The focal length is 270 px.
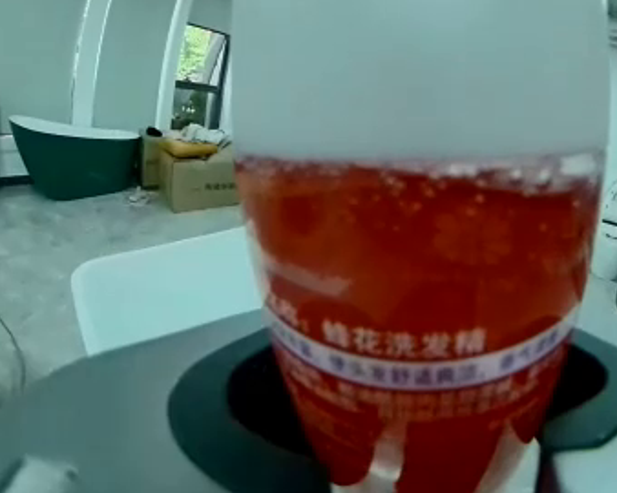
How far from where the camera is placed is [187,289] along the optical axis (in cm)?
83.4

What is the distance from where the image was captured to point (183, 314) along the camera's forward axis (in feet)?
2.442

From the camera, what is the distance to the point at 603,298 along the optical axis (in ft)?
4.922

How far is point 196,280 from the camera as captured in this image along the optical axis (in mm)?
870

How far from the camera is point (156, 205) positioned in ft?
8.077

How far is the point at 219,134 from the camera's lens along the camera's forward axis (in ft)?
7.993

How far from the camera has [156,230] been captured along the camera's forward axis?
2.125 m

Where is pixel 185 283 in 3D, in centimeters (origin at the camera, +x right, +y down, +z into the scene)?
(-35.7, 11.5, 85.1)

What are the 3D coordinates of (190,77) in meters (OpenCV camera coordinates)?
(-1.601, -1.954, 3.132)

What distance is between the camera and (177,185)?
7.562 ft

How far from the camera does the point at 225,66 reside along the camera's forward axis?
10.506 ft

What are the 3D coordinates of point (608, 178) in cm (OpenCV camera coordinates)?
(305.7, -53.5, 169.4)

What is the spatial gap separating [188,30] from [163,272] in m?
3.280
